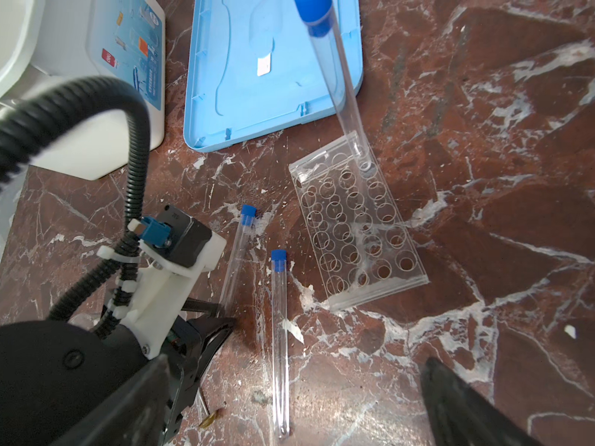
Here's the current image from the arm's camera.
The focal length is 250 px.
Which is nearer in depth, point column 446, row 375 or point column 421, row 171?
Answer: point column 446, row 375
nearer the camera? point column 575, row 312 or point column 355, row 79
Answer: point column 575, row 312
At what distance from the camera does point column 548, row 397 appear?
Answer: 16.9 cm
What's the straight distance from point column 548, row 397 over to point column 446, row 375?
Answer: 15.9 cm
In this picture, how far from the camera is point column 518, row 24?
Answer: 22.5 cm
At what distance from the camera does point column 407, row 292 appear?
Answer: 21.3 cm
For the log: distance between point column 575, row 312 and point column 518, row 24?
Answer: 22.4 cm
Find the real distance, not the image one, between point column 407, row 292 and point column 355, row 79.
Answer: 20.9 cm
